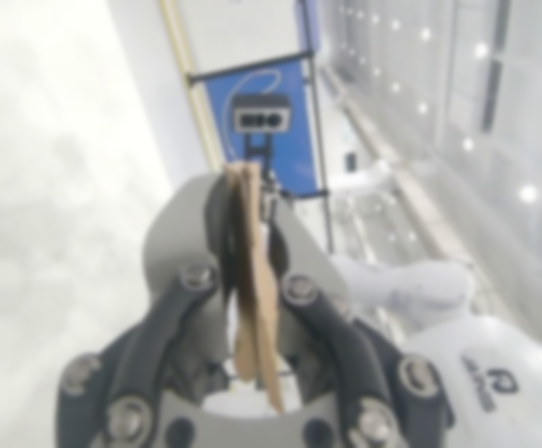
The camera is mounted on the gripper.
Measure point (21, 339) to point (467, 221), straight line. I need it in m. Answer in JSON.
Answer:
{"answer_m": 6.08}
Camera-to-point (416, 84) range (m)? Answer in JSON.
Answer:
{"answer_m": 5.96}
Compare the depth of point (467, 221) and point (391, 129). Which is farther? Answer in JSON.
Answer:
{"answer": "point (391, 129)"}
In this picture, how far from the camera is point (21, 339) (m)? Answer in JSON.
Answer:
{"answer_m": 0.32}
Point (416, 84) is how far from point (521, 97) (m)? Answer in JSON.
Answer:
{"answer_m": 2.18}
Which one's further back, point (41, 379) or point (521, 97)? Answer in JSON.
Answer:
{"answer": "point (521, 97)"}
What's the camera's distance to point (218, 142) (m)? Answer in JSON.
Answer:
{"answer_m": 3.45}
